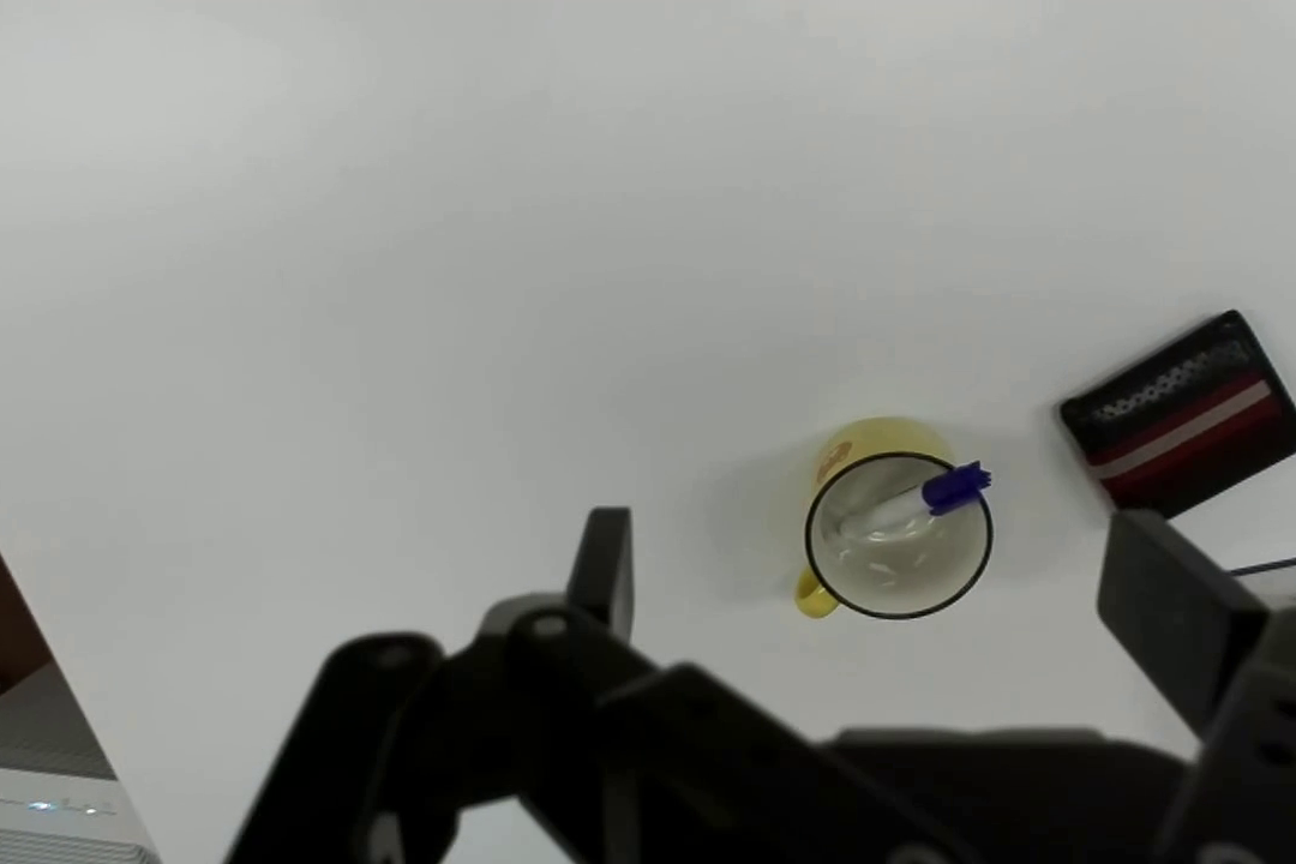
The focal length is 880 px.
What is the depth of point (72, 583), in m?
0.629
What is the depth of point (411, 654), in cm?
10.8
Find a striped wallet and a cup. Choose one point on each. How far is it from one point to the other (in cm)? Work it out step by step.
Striped wallet: at (1189, 413), depth ≈ 48.5 cm
Cup: at (900, 585), depth ≈ 48.2 cm
Offset across the image ≈ 18.6 cm
Depth offset = 48.5 − 48.2 = 0.3 cm
Total distance = √(offset across the image² + depth offset²) = √(18.6² + 0.3²) = 18.6 cm
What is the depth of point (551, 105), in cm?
48.8
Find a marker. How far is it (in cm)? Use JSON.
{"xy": [923, 502], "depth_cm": 46.4}
